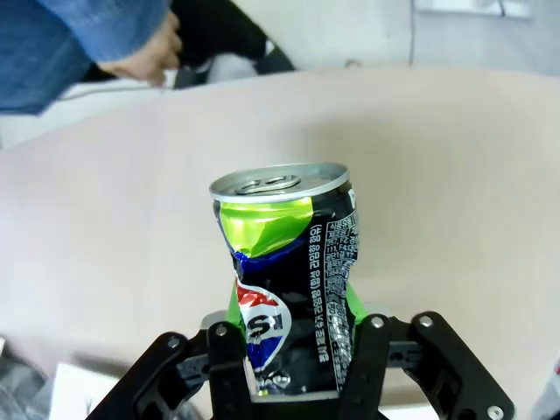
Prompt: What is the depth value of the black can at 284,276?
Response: 105 mm

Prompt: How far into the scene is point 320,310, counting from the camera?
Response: 109 mm

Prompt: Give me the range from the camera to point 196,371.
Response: 102 mm

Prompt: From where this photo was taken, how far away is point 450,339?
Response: 90 mm

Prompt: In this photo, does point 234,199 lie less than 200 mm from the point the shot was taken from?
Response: Yep

